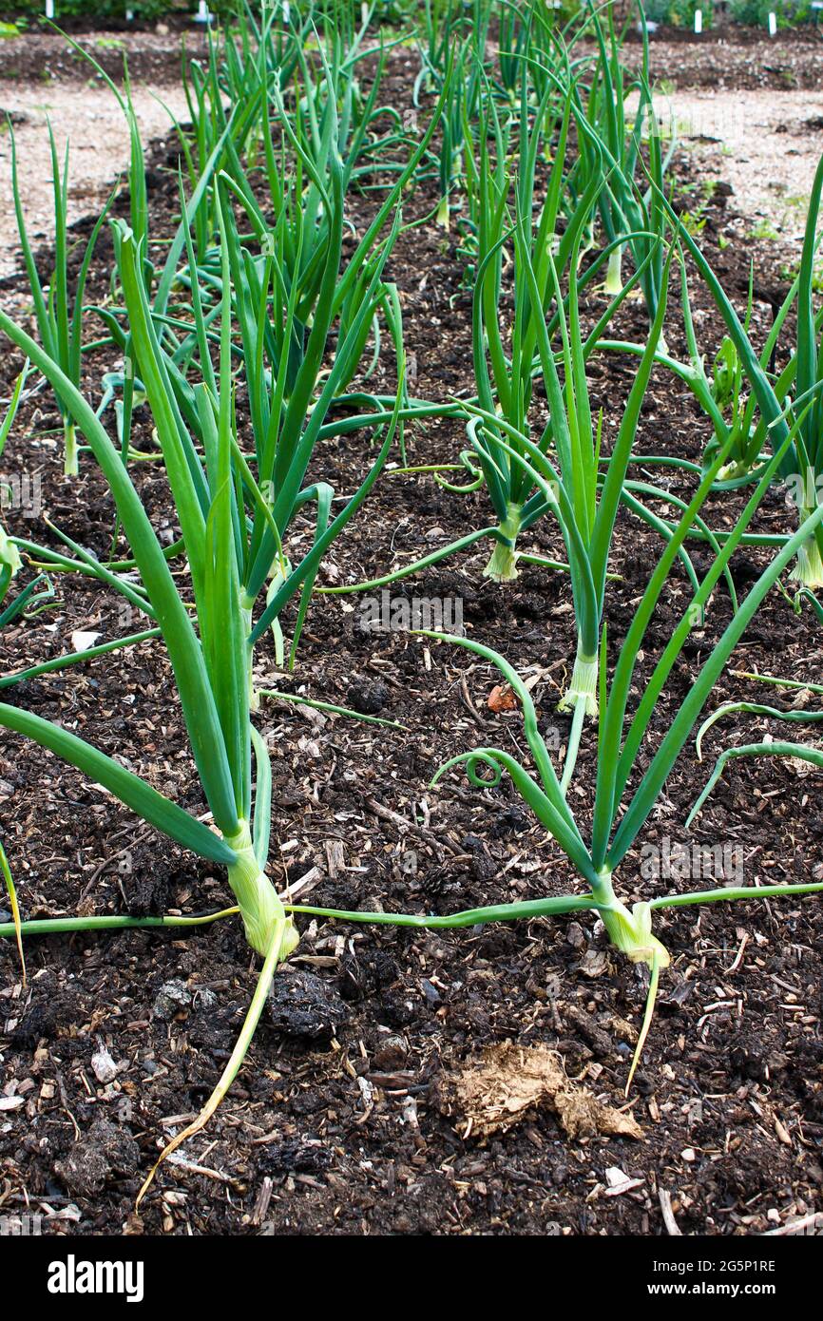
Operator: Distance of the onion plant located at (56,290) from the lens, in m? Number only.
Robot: 1.58
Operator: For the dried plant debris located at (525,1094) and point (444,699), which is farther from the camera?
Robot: point (444,699)
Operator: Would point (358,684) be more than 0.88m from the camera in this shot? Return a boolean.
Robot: true
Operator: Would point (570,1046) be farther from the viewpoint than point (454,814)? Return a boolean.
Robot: false
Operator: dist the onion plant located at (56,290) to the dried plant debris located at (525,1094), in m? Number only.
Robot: 0.93
